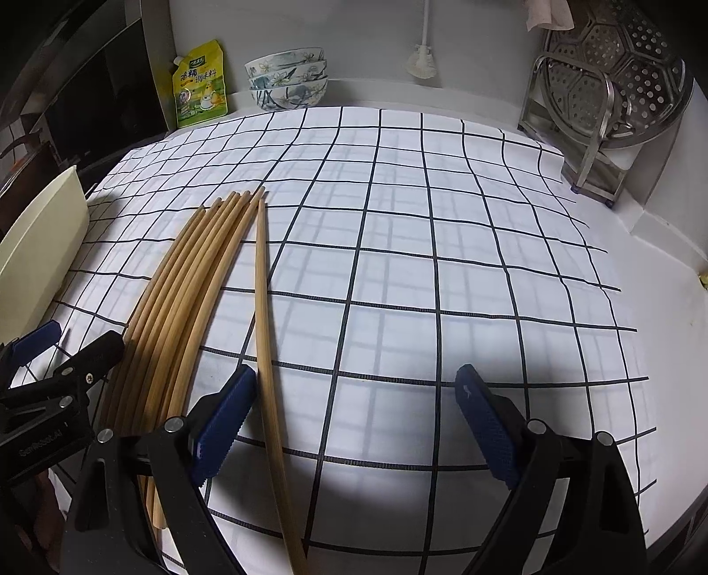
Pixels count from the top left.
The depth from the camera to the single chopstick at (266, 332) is 5.0 in.
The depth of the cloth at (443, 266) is 6.1 in.
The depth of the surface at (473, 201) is 7.6 in.
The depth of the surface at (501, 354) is 4.8 in.
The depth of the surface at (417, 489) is 3.5 in.
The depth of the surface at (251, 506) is 3.2 in.
